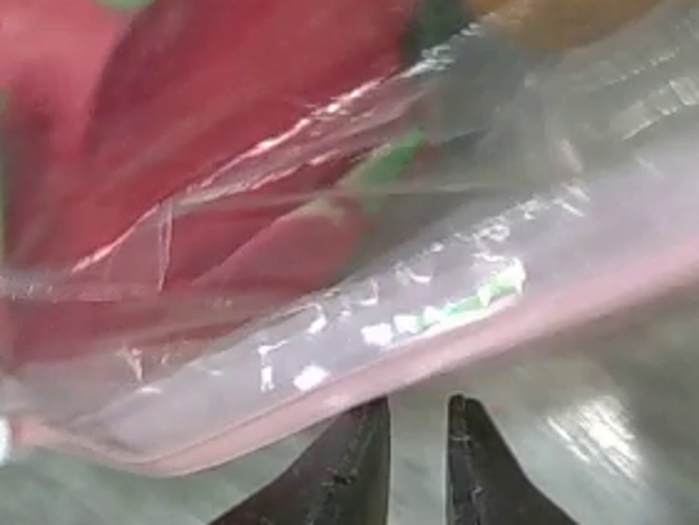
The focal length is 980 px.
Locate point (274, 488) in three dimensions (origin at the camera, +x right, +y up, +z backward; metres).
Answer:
(-0.008, -0.025, -0.107)

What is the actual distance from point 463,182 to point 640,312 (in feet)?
0.140

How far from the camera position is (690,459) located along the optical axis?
0.587 ft

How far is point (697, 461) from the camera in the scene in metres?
0.178

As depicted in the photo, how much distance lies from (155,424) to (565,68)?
102 mm

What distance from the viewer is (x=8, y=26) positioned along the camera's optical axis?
0.156m

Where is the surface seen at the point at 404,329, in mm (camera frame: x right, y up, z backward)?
(9, -11, -157)

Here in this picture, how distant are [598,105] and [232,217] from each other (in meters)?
0.076

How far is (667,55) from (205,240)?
3.77 inches

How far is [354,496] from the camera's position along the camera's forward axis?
106mm

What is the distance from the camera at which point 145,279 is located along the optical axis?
165 mm

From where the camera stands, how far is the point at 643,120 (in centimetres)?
18.8

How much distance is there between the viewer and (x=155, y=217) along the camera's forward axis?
6.36 inches

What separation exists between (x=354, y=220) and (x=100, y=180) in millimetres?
43

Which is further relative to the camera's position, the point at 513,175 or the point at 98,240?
the point at 513,175

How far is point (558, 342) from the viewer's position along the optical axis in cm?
19.6

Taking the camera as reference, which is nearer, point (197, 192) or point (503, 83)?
point (197, 192)

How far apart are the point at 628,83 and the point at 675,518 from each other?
0.085 metres

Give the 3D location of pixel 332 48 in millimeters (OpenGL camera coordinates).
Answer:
(-3, 36, -166)

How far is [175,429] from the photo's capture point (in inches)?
6.70
